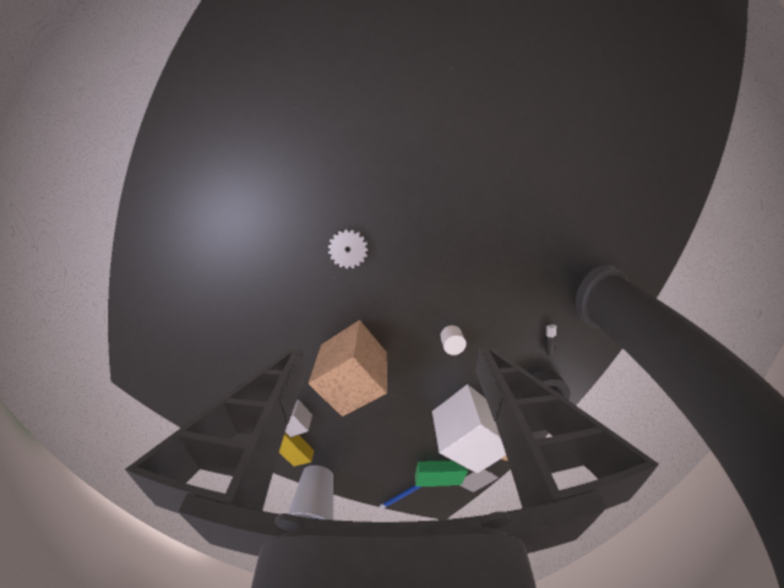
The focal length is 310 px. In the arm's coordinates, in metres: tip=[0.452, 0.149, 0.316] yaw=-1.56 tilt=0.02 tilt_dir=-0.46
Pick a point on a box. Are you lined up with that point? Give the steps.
Box: pixel (350, 369)
Spot straight below the gripper: (387, 231)
Gap right in the image ≈ -0.039 m
Gap up in the image ≈ -0.124 m
Image right, in the arm's axes = (cos(yaw), sin(yaw)) = (cos(-1.56), sin(-1.56)) = (0.011, -1.000)
Image up, in the arm's axes = (-sin(yaw), cos(yaw)) = (1.000, 0.011)
Move = gap right * image right + gap up * image up = -0.039 * (0.011, -1.000) + (-0.124) * (1.000, 0.011) = (-0.124, 0.038) m
Target = tip + move = (0.452, 0.149) + (-0.124, 0.038) = (0.328, 0.187) m
Distance to move = sqrt((-0.124)^2 + 0.038^2) = 0.130 m
Lined up (within 0.02 m)? 0.130 >= 0.02, so no
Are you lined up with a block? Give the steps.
Block: pixel (299, 420)
Spot straight below the gripper: (387, 231)
Gap right in the image ≈ -0.129 m
Gap up in the image ≈ -0.256 m
Image right, in the arm's axes = (cos(yaw), sin(yaw)) = (cos(-1.56), sin(-1.56)) = (0.011, -1.000)
Image up, in the arm's axes = (-sin(yaw), cos(yaw)) = (1.000, 0.011)
Move = gap right * image right + gap up * image up = -0.129 * (0.011, -1.000) + (-0.256) * (1.000, 0.011) = (-0.257, 0.126) m
Target = tip + move = (0.452, 0.149) + (-0.257, 0.126) = (0.195, 0.275) m
Distance to move = sqrt((-0.257)^2 + 0.126^2) = 0.286 m
Lined up (within 0.02 m)? 0.286 >= 0.02, so no
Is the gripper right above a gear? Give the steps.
Gear: pixel (344, 254)
Spot straight below the gripper: (387, 231)
Gap right in the image ≈ -0.047 m
Gap up in the image ≈ -0.022 m
Image right, in the arm's axes = (cos(yaw), sin(yaw)) = (cos(-1.56), sin(-1.56)) = (0.011, -1.000)
Image up, in the arm's axes = (-sin(yaw), cos(yaw)) = (1.000, 0.011)
Move = gap right * image right + gap up * image up = -0.047 * (0.011, -1.000) + (-0.022) * (1.000, 0.011) = (-0.023, 0.047) m
Target = tip + move = (0.452, 0.149) + (-0.023, 0.047) = (0.429, 0.196) m
Distance to move = sqrt((-0.023)^2 + 0.047^2) = 0.052 m
Lined up (within 0.02 m)? 0.052 >= 0.02, so no
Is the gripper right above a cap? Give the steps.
Cap: pixel (452, 339)
Spot straight below the gripper: (387, 231)
Gap right in the image ≈ 0.077 m
Gap up in the image ≈ -0.124 m
Image right, in the arm's axes = (cos(yaw), sin(yaw)) = (cos(-1.56), sin(-1.56)) = (0.011, -1.000)
Image up, in the arm's axes = (-sin(yaw), cos(yaw)) = (1.000, 0.011)
Move = gap right * image right + gap up * image up = 0.077 * (0.011, -1.000) + (-0.124) * (1.000, 0.011) = (-0.123, -0.078) m
Target = tip + move = (0.452, 0.149) + (-0.123, -0.078) = (0.329, 0.071) m
Distance to move = sqrt((-0.123)^2 + (-0.078)^2) = 0.146 m
Lined up (within 0.02 m)? 0.146 >= 0.02, so no
